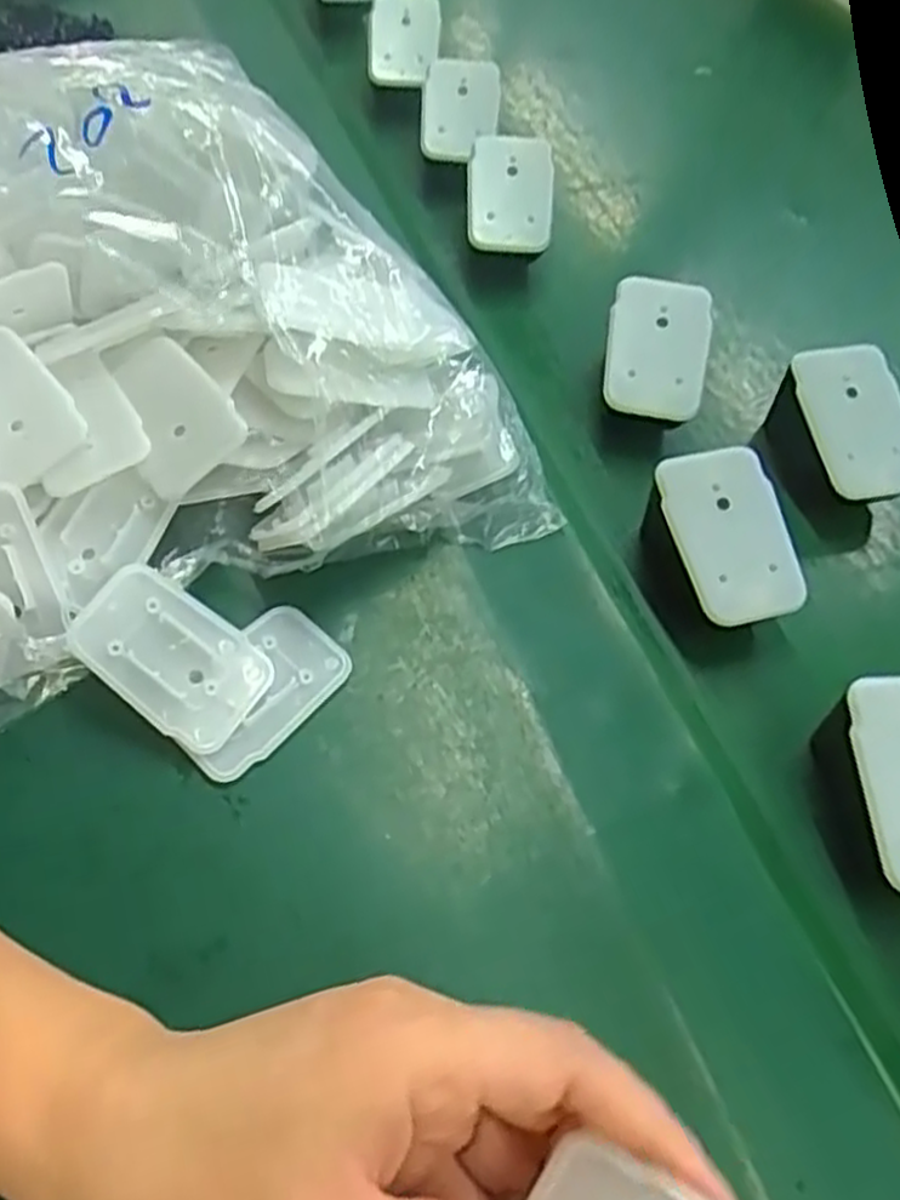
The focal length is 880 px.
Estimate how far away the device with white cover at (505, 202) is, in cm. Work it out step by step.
Endpoints: (510, 135), (510, 253)
Physical size ≈ 6.1 cm
Apparent size = 253 - 135 = 118 px
Distance from the camera = focal length * physical size / apparent size = 880 * 6.1 / 118 = 45.5 cm
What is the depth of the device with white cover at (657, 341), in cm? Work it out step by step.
Endpoints: (656, 278), (657, 420)
Physical size ≈ 6.4 cm
Apparent size = sqrt((657 - 656)^2 + (420 - 278)^2) = 142 px
Distance from the camera = focal length * physical size / apparent size = 880 * 6.4 / 142 = 39.7 cm
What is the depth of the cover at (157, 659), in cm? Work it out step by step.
Endpoints: (97, 592), (242, 721)
Physical size ≈ 7.0 cm
Apparent size = sqrt((242 - 97)^2 + (721 - 592)^2) = 194 px
Distance from the camera = focal length * physical size / apparent size = 880 * 7.0 / 194 = 31.8 cm
